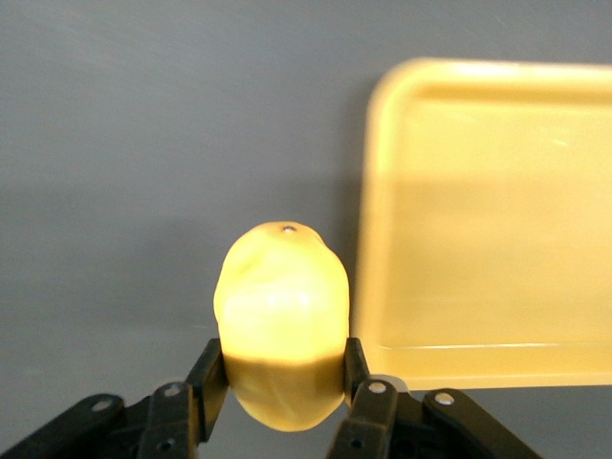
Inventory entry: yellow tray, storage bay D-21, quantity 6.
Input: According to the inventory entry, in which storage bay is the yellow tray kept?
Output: Storage bay D-21.
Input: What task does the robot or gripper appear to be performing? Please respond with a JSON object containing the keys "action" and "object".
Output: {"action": "grasping, as in a pick-and-place task", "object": "yellow oval item"}
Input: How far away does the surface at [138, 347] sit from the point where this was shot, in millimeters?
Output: Around 327 mm.
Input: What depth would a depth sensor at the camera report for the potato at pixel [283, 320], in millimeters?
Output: Around 134 mm.
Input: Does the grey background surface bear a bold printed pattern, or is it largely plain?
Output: The grey surface is largely plain, with only soft shadows across it.
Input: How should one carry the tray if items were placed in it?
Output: It should be kept level and supported on both sides so that nothing slides out.
